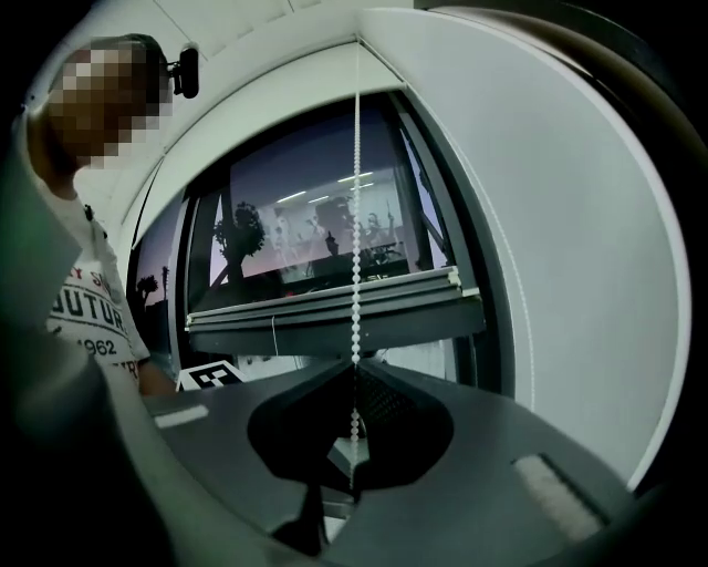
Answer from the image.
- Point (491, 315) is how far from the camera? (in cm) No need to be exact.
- 24 cm
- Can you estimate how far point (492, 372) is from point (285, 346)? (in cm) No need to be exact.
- 43 cm
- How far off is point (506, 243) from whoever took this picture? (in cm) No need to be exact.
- 21 cm
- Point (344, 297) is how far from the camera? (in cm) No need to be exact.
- 32 cm
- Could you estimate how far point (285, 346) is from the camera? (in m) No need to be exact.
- 0.34 m
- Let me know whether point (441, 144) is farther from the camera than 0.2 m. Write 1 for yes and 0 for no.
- 1
